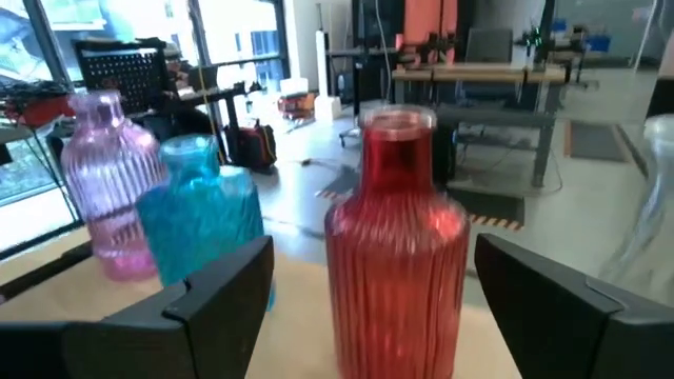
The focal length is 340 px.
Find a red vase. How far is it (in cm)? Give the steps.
Position in the image: (396, 227)
Edge pixels: (326, 242), (467, 242)
Apparent span = 467 - 326 = 141 px
Real span ≈ 5.4 cm
Depth = focal length * real span / apparent span = 340 * 5.4 / 141 = 13.0 cm
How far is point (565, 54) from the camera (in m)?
2.497
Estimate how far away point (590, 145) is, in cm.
333.7
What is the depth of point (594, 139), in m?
3.531
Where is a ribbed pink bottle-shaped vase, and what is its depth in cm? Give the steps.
Position in the image: (113, 168)
Edge pixels: (97, 92), (136, 279)
Apparent span = sqrt((136 - 97)^2 + (279 - 92)^2) = 191 px
Real span ≈ 13.2 cm
Depth = focal length * real span / apparent span = 340 * 13.2 / 191 = 23.5 cm
